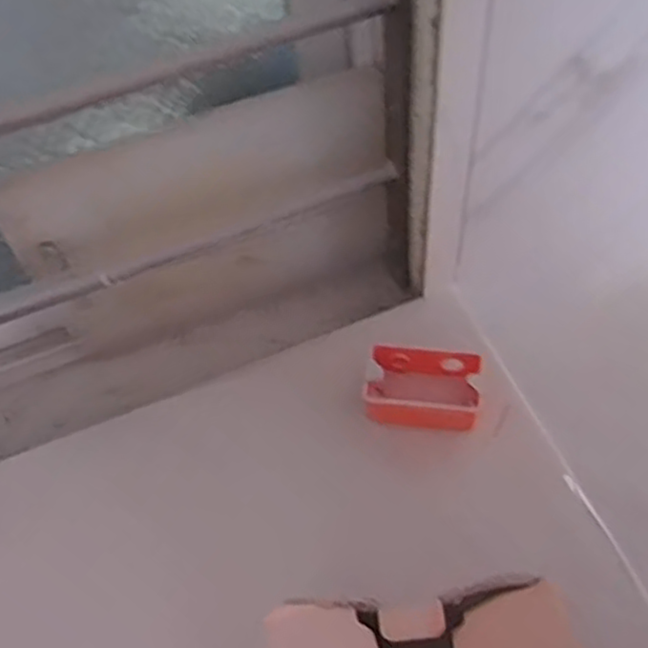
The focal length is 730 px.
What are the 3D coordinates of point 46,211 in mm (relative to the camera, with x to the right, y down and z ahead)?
(-240, -97, 648)

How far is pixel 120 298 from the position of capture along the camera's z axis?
733 millimetres

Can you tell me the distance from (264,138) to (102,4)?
0.173m

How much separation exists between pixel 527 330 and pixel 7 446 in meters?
0.563

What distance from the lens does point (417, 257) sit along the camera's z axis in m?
0.741

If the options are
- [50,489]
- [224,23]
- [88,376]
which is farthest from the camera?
[88,376]

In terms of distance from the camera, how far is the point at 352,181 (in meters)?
0.690

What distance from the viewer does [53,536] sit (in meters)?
0.657

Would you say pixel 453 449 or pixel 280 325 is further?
pixel 280 325

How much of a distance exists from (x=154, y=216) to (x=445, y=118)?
0.285 metres

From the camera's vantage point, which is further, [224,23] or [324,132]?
[324,132]

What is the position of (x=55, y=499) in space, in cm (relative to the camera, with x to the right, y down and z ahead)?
(-24.8, 16.3, 67.6)

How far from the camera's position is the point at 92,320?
746 millimetres

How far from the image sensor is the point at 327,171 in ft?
2.301

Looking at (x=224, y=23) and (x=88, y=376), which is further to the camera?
(x=88, y=376)

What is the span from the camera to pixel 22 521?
662 millimetres

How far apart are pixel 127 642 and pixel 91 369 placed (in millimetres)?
306

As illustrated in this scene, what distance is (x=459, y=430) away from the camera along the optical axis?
66.7 centimetres

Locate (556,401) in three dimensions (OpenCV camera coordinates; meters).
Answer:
(0.246, 0.082, 0.760)

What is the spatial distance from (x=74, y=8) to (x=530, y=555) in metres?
0.582

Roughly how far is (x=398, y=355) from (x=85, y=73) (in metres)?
0.364

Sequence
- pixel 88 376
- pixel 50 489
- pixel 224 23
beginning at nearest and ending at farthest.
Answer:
pixel 224 23
pixel 50 489
pixel 88 376

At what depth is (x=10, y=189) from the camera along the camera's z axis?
24.77 inches
